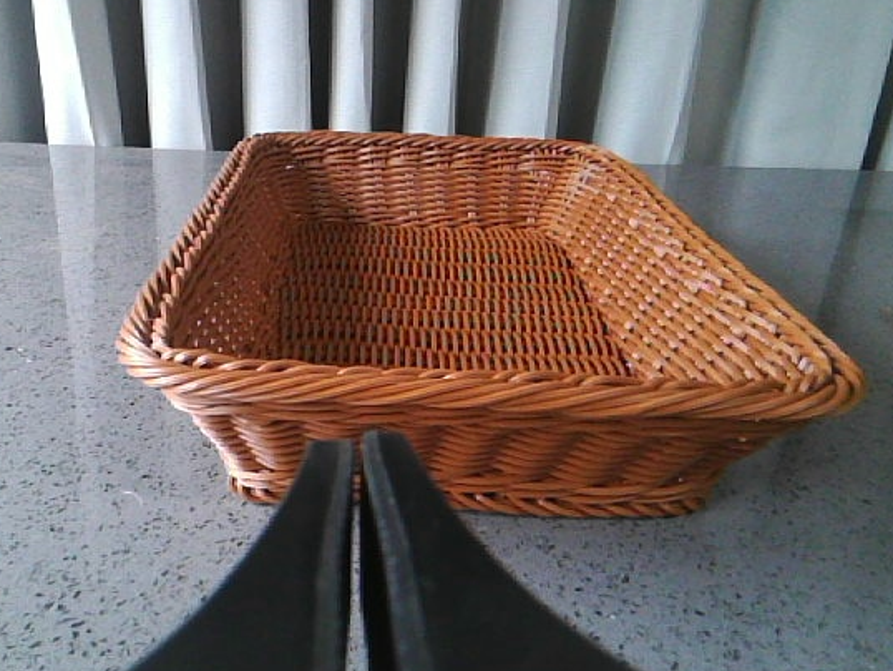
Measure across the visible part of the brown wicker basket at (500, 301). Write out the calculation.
Actual size ≈ 24.0 cm
Edges: (133, 309), (828, 339)
Size in pixels = √((828 - 133)² + (339 - 309)²) = 696 px
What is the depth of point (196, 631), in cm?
6.7
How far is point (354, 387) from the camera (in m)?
0.244
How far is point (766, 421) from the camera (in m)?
0.247
